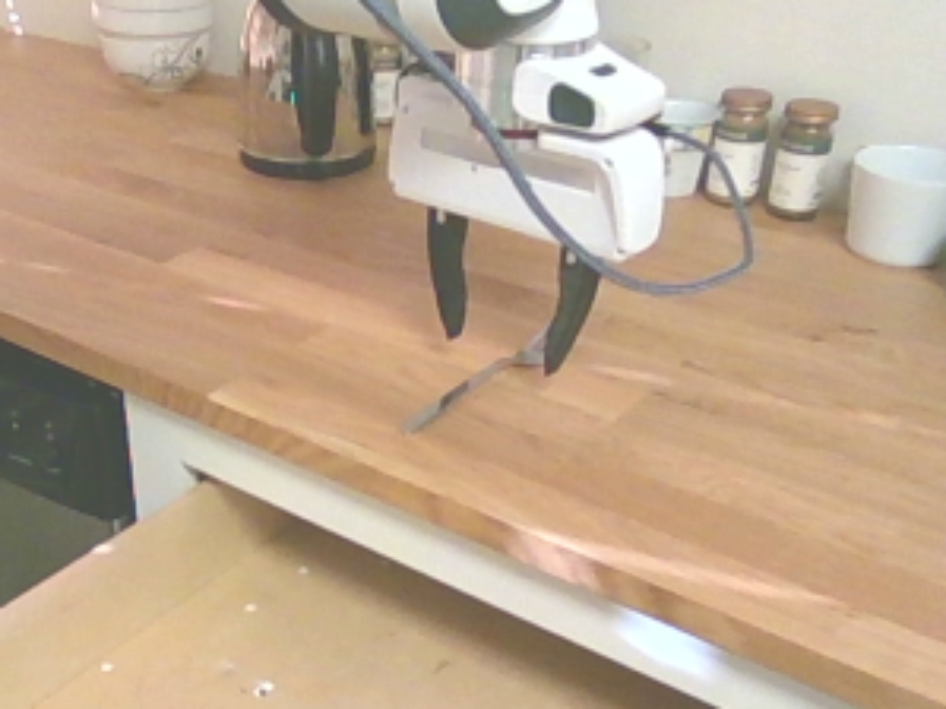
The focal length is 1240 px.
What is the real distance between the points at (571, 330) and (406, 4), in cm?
26.0
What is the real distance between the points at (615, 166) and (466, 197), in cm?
12.3
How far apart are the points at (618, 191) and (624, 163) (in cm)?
1.8
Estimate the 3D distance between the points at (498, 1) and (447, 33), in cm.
3.0
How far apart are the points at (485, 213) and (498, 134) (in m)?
0.062
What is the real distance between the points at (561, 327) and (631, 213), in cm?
10.3
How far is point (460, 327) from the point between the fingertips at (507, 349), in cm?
4.1
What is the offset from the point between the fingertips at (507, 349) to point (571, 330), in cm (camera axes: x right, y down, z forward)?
3.3, -0.8, -5.1
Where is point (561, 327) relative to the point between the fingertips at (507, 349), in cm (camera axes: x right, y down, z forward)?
2.6, -1.0, -5.7
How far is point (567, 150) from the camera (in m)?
0.747
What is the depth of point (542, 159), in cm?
77.1
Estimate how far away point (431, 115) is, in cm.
81.9
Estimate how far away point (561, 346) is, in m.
0.823
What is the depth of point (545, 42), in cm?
72.4
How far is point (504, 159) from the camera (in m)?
0.792
